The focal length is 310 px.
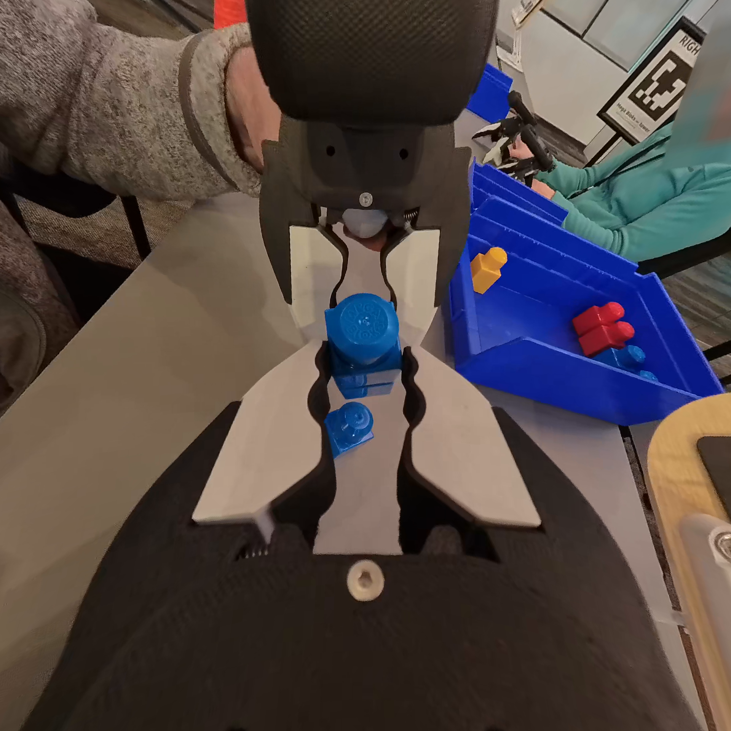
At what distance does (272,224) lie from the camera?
0.473ft

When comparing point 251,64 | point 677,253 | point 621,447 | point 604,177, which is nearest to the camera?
point 251,64

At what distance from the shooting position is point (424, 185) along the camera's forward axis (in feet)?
0.435

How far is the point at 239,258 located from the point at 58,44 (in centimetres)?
17.1

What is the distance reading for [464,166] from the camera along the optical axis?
0.133m

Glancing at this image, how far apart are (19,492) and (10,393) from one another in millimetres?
104

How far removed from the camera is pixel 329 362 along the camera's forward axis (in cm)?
13.0

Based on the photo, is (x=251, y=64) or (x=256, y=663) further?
(x=251, y=64)

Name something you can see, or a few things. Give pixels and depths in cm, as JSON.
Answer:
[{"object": "stacked blue blocks", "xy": [362, 344], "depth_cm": 11.2}, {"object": "loose blue block", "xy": [348, 429], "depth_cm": 21.8}, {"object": "table", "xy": [178, 336], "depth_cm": 25.6}]

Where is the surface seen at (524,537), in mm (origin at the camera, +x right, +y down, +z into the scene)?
(32, 34, 61)

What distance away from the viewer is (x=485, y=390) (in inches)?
13.92

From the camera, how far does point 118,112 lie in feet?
0.728

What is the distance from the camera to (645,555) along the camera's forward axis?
12.69 inches

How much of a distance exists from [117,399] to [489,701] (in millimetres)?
264

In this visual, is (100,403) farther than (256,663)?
Yes

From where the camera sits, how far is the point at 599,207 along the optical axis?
0.932 meters

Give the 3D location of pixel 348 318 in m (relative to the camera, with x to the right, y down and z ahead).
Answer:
(-0.006, -0.017, 0.115)

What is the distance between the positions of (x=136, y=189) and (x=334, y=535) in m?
0.335
